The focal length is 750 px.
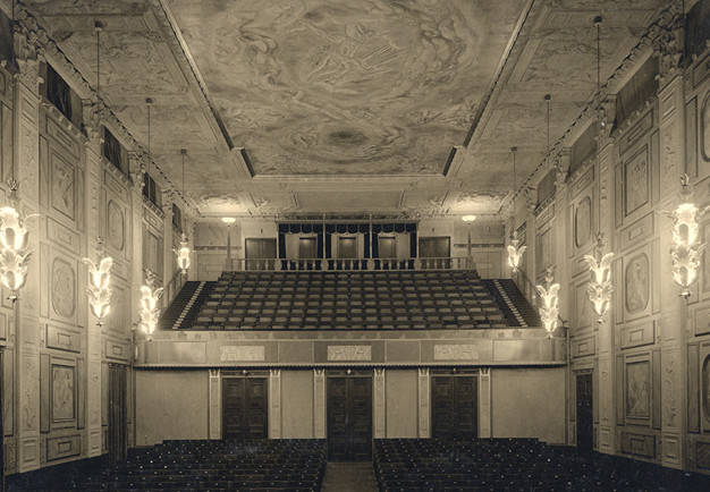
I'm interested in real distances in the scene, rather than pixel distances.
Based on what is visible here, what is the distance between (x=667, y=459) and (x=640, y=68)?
5967mm

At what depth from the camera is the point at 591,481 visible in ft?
28.6

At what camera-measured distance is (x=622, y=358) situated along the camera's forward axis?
41.0 ft

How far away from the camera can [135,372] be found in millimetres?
16812

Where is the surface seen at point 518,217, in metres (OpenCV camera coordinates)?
(4.77, -0.84, 21.73)

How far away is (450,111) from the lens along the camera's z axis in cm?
1430

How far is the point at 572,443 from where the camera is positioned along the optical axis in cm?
1614

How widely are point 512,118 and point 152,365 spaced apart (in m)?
9.32

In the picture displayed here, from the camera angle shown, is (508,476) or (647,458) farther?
(647,458)

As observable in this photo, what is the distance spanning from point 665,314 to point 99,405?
955 cm

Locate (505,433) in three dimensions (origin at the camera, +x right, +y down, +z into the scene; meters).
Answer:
(3.43, 4.28, 17.05)

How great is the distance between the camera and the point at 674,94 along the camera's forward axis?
1008cm

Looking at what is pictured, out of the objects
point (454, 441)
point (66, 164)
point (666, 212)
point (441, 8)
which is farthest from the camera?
point (454, 441)

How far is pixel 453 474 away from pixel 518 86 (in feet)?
22.6

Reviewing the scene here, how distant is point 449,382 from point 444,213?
740 centimetres

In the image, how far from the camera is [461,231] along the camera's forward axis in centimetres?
2448

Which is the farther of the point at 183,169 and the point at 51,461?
the point at 183,169

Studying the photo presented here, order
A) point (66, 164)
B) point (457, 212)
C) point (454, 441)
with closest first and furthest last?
1. point (66, 164)
2. point (454, 441)
3. point (457, 212)

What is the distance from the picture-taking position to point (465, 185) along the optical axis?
19891 mm

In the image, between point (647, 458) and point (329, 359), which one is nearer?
point (647, 458)

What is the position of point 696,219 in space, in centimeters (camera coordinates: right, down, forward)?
(389, -30, 851)

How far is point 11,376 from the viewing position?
9531mm

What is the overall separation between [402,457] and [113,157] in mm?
8273
